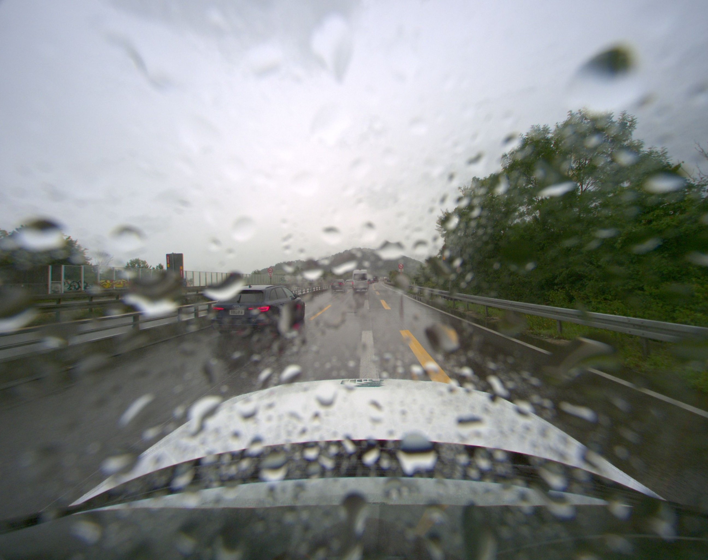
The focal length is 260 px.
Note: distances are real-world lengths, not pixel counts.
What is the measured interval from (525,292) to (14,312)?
2196cm

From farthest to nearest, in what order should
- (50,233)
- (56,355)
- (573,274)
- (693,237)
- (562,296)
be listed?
(50,233)
(573,274)
(562,296)
(693,237)
(56,355)

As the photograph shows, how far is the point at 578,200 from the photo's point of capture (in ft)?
38.2

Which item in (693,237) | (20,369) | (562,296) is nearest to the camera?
(20,369)

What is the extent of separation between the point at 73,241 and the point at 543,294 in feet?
179

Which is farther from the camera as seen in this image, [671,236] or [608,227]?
[608,227]

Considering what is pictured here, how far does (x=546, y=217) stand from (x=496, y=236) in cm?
403

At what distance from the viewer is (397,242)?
124 ft

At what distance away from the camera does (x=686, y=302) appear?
706cm

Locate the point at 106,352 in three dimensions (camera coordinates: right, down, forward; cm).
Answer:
(-523, 151, 549)

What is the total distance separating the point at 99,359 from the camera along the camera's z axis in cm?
564

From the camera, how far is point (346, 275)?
2986 cm

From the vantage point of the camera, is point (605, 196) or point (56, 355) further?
point (605, 196)

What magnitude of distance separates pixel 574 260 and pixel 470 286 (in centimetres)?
964

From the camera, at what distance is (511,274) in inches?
637

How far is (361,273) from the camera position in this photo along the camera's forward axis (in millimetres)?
29885

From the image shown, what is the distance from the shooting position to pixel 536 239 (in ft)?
45.6

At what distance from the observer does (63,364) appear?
478 cm

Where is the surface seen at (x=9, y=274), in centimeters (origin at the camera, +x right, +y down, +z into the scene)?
(-3469, -41, 2632)

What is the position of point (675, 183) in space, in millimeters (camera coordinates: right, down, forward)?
(10237, -3020, 8563)

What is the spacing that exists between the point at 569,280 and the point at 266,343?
496 inches

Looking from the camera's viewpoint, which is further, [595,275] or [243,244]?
[243,244]

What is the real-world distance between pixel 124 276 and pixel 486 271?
46591 millimetres
